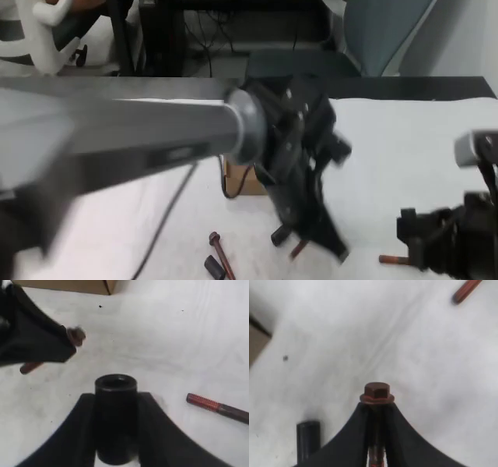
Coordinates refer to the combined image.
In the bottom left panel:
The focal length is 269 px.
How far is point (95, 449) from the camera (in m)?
0.109
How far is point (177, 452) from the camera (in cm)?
7.2
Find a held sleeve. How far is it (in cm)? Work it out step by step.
Position in the image: (115, 422)
Edge pixels: (115, 374), (115, 464)
Apparent size = 464 - 374 = 90 px
Actual size ≈ 3.7 cm
Depth = focal length * actual size / apparent size = 269 * 3.7 / 90 = 11.1 cm
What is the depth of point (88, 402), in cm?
10.5
